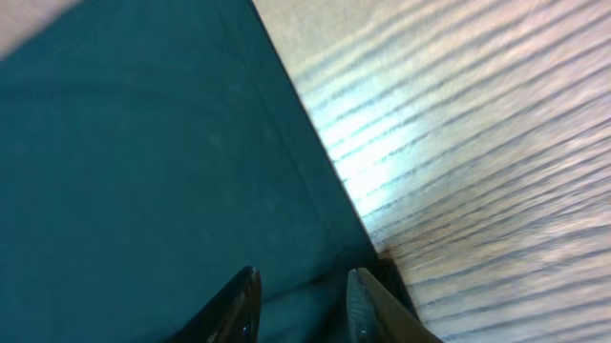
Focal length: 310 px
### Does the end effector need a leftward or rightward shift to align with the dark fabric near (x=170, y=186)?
left

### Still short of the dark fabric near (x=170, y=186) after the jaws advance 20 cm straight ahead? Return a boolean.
False

